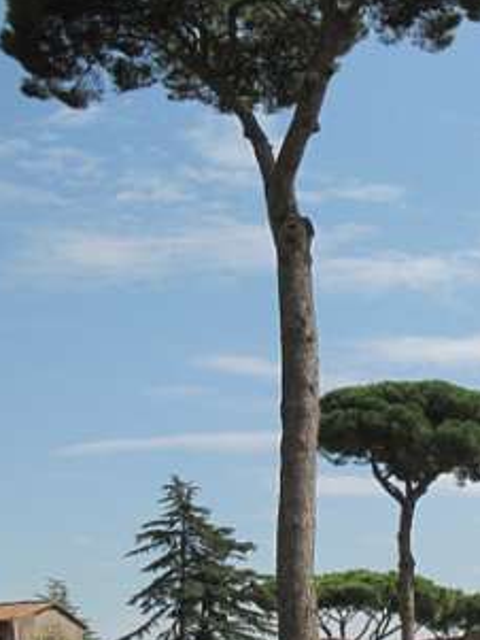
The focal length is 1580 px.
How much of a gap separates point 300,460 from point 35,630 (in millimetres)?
32314

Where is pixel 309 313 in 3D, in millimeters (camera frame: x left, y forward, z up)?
(-752, 17171, 70)

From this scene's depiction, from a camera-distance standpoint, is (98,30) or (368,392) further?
(368,392)

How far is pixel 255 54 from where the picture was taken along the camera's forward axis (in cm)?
1992

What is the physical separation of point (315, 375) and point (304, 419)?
1.85 ft

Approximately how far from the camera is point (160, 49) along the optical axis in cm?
1993

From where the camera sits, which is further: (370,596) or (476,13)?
(370,596)

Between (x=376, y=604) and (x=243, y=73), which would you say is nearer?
(x=243, y=73)

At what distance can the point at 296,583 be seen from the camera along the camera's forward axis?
16.4 meters

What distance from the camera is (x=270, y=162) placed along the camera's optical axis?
1816cm

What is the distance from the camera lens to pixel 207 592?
35.7 m

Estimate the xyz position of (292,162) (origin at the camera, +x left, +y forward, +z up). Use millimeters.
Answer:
(-588, 17806, 1773)

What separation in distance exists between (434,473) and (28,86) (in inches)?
659

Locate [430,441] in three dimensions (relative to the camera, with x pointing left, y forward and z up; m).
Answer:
(-4.09, 33.82, -2.60)

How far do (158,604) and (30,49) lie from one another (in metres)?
18.5

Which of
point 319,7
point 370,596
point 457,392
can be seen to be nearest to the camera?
point 319,7

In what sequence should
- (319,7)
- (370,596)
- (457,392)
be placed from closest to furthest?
(319,7) < (457,392) < (370,596)

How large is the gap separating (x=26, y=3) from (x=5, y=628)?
3034cm

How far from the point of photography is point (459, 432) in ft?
110

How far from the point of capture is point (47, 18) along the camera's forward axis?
19.8 m

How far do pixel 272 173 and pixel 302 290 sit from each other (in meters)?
1.57

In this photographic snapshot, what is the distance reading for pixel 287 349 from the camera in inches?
672

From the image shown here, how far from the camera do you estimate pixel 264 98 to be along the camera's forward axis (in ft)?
66.2
